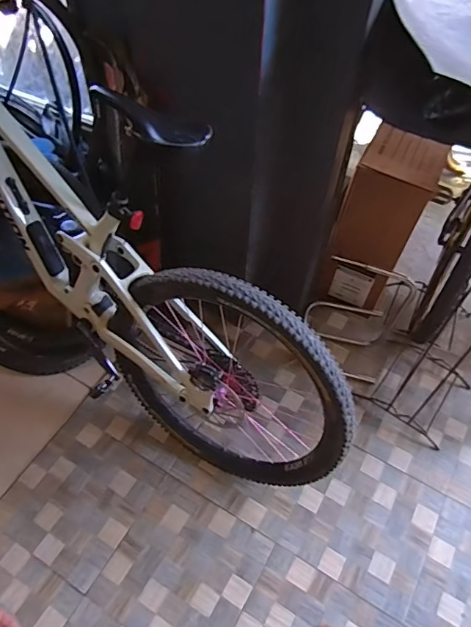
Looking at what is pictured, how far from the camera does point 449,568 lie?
1346 millimetres

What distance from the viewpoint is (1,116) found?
115.3cm

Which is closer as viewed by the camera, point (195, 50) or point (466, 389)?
point (195, 50)

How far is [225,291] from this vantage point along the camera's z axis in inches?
40.40

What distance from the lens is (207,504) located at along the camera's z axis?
143.0cm

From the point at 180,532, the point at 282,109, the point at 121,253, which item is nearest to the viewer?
the point at 282,109

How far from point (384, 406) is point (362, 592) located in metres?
0.568

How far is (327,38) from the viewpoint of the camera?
98.4cm

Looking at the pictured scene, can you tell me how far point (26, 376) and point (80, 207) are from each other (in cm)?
78.8

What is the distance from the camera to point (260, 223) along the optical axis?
1.372 metres

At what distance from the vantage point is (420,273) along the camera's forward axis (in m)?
2.167

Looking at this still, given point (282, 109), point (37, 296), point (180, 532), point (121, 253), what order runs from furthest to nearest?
point (37, 296)
point (180, 532)
point (121, 253)
point (282, 109)

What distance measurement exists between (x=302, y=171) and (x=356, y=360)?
74.4cm

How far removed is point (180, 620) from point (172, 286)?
904mm

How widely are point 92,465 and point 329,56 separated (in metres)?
1.316

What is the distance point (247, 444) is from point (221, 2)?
1261mm

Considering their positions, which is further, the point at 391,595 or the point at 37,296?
the point at 37,296

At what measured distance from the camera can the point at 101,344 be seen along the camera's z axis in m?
1.572

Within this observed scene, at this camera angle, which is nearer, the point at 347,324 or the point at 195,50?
the point at 195,50

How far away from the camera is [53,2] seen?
121.8 centimetres

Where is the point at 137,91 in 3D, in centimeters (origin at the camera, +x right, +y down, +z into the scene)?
(-23.0, -52.4, 109.7)

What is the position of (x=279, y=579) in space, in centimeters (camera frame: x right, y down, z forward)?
(12.3, 75.1, 131.7)

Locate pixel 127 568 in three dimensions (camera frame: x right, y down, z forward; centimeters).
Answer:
(-30.7, 72.6, 132.5)
